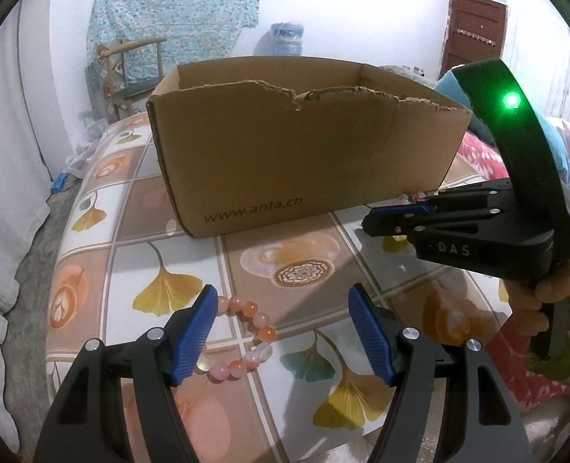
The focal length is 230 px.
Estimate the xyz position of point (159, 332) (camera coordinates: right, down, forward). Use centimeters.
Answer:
(-4.7, 3.8, 7.3)

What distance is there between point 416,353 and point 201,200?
14.8 cm

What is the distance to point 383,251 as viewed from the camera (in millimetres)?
181

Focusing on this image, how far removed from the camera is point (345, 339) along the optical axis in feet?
0.427

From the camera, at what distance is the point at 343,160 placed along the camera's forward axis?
166mm

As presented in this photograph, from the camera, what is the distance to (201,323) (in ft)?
0.307

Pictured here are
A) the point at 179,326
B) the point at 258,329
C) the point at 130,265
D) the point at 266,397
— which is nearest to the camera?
the point at 179,326

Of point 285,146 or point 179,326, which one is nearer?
point 179,326

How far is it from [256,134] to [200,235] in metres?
0.091

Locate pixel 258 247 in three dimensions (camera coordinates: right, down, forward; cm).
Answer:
(-2.0, 1.2, 17.7)

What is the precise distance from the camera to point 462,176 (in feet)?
0.898

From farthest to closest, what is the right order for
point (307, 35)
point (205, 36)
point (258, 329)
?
1. point (307, 35)
2. point (205, 36)
3. point (258, 329)

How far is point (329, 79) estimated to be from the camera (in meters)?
0.314

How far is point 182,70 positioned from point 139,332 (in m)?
0.306

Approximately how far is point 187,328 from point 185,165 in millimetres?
93

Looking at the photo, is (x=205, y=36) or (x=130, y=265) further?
(x=205, y=36)

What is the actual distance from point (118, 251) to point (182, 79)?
0.777 ft

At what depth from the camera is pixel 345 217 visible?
0.674 ft

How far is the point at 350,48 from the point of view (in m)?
1.604

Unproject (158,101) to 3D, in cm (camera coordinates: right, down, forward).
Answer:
(-6.4, -6.6, 9.3)

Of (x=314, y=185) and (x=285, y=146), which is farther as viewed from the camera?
(x=314, y=185)

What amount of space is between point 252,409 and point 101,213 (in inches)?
8.88

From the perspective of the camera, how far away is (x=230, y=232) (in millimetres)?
183
